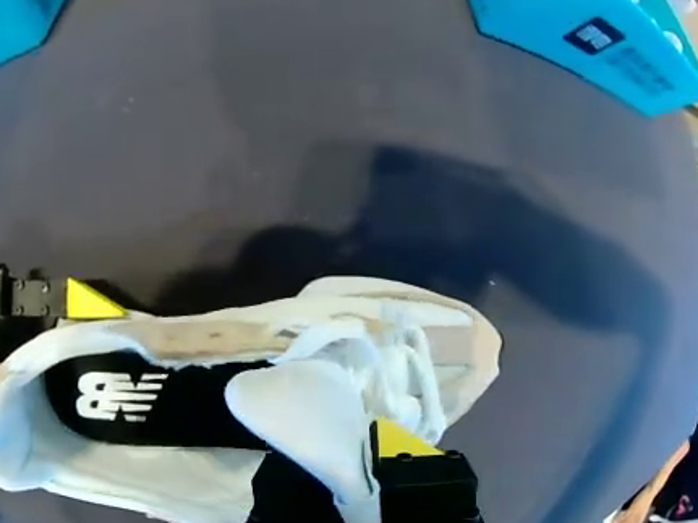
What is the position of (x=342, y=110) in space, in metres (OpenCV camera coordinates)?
(-0.005, -0.106, 0.224)

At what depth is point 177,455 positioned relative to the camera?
146 mm

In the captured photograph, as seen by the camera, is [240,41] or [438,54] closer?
[240,41]

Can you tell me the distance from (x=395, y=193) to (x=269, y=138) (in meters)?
0.093

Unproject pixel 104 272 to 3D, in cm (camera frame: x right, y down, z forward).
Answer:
(-15.8, 0.3, 17.9)

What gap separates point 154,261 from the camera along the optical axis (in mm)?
189

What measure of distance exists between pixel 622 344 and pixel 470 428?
23.8 centimetres

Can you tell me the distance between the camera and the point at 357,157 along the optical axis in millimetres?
225

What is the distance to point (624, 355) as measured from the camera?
0.986 ft

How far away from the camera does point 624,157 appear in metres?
0.318

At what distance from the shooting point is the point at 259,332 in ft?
0.459

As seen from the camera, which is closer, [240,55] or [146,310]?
[146,310]

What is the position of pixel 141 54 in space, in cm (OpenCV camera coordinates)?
(-15.7, -16.0, 18.7)

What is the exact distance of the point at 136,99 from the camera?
7.35 inches

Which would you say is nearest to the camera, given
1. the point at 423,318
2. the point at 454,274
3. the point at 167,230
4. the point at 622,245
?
the point at 423,318

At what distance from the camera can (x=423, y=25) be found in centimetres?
24.7

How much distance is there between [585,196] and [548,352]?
0.165m

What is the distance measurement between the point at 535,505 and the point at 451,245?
0.994 feet

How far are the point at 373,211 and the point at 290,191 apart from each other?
5.6 cm

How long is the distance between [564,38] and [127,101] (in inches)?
15.39

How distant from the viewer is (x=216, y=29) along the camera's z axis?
0.202m

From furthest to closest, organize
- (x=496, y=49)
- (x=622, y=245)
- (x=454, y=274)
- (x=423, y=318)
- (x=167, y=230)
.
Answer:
(x=622, y=245)
(x=496, y=49)
(x=454, y=274)
(x=167, y=230)
(x=423, y=318)

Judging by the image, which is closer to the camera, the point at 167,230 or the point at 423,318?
the point at 423,318
